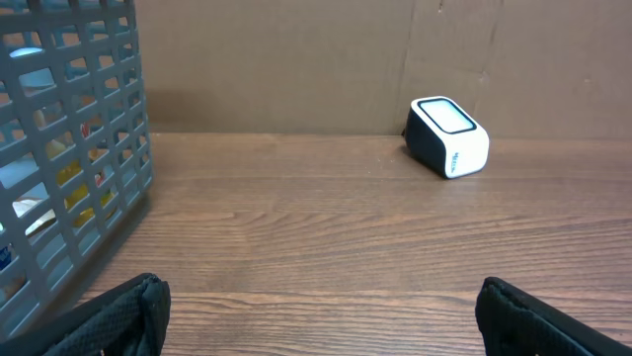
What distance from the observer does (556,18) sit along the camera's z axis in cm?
53.0

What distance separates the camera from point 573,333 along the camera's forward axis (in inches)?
2.43

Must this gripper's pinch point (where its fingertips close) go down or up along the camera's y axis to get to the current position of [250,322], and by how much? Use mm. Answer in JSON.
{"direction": "down", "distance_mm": 88}

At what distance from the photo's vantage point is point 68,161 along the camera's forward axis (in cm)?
23.6

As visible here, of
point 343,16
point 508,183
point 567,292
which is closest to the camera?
point 567,292

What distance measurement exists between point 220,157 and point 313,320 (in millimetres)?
339

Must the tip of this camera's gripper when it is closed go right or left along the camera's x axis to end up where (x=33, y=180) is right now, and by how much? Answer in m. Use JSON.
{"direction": "left", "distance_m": 0.184}

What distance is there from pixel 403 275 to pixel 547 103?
0.51 m

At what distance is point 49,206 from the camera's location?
0.22 m

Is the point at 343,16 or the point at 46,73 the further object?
the point at 343,16

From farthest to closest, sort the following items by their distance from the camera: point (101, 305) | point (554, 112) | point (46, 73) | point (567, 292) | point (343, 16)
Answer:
1. point (554, 112)
2. point (343, 16)
3. point (567, 292)
4. point (46, 73)
5. point (101, 305)

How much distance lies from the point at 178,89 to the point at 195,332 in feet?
1.55

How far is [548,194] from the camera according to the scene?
0.46 metres

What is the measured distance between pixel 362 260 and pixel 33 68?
0.31 metres

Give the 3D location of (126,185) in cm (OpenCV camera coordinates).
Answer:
(-19.1, 0.7, 32.0)

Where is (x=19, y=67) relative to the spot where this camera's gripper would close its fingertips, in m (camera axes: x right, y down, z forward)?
(-0.177, -0.100, 0.095)

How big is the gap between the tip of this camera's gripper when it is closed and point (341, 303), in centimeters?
21.2

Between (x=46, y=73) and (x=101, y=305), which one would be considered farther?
(x=46, y=73)

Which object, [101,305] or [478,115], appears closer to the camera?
[101,305]

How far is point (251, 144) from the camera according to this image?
1.887 ft

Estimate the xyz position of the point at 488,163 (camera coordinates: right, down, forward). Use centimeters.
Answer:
(28.7, -2.5, 53.4)

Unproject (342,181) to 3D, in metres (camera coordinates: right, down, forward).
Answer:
(0.037, 0.004, 0.473)

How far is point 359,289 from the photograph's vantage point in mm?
304

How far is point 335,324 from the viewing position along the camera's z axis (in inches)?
10.68

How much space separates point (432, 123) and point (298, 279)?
0.31 metres

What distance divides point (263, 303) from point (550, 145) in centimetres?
61.0

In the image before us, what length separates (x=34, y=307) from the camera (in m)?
0.22
